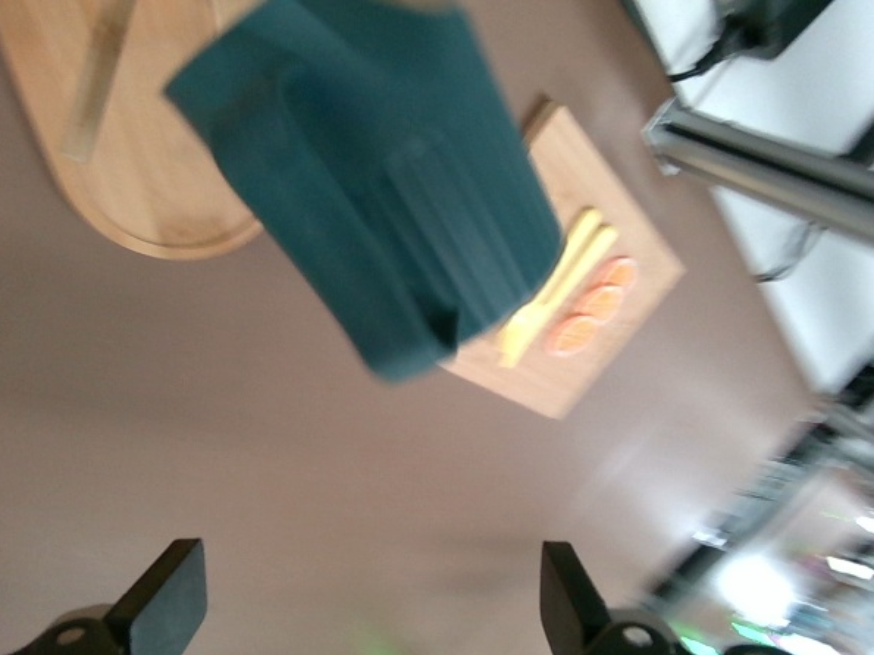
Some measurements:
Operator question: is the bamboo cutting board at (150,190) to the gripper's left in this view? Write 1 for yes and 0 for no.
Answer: 1
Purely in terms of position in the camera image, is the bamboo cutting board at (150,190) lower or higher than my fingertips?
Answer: The bamboo cutting board at (150,190) is higher in the camera image.
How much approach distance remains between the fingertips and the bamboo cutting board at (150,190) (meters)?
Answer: Around 0.182 m forward.
